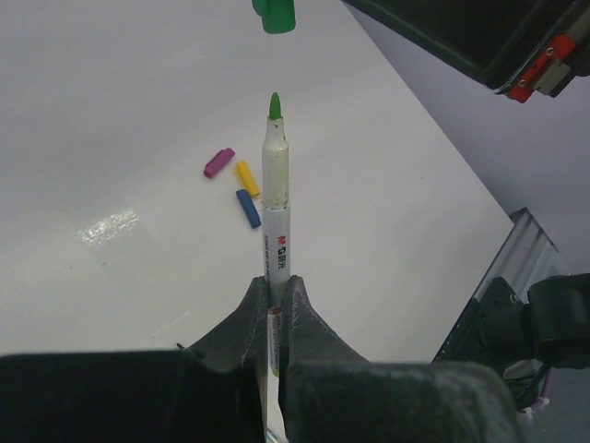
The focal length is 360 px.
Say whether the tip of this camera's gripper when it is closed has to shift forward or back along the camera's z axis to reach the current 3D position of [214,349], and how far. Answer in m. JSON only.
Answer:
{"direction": "back", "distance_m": 0.071}

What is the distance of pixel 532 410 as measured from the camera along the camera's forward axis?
45.6cm

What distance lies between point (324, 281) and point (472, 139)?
0.45 m

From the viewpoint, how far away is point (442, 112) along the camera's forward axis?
26.07 inches

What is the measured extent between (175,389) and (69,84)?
39.5cm

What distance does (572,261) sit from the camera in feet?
2.12

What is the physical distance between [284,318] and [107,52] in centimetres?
39.1

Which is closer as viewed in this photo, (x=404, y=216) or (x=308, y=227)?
(x=308, y=227)

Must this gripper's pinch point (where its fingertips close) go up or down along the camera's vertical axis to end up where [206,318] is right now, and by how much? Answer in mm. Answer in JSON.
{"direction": "down", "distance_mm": 57}

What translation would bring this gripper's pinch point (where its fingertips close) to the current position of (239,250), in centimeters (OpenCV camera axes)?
(-5.1, 0.1, 20.6)

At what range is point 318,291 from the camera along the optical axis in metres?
0.38

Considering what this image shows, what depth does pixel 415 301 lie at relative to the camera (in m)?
0.44

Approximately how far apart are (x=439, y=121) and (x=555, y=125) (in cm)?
18.5

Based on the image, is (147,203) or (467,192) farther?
(467,192)

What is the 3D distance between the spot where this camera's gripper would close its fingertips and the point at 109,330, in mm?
195

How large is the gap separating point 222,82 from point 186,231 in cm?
20.1

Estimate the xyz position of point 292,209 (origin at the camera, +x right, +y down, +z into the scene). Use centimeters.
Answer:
(-0.8, -1.8, 40.5)

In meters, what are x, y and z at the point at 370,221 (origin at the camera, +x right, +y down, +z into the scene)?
(0.089, -0.005, 0.457)

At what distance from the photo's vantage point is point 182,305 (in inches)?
12.06

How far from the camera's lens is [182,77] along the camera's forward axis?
0.40 metres

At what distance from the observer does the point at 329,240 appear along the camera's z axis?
41.3 centimetres

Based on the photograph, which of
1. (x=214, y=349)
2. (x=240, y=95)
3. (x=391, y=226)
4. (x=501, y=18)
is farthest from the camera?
(x=391, y=226)

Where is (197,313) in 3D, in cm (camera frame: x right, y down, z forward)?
(-8.9, 7.7, 31.0)

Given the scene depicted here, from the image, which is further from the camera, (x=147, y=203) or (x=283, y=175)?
(x=147, y=203)

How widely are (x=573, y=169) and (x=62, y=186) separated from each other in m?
0.70

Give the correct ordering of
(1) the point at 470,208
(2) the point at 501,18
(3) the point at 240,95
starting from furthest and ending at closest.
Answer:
1. (1) the point at 470,208
2. (3) the point at 240,95
3. (2) the point at 501,18

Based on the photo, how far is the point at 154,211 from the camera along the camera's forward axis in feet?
1.07
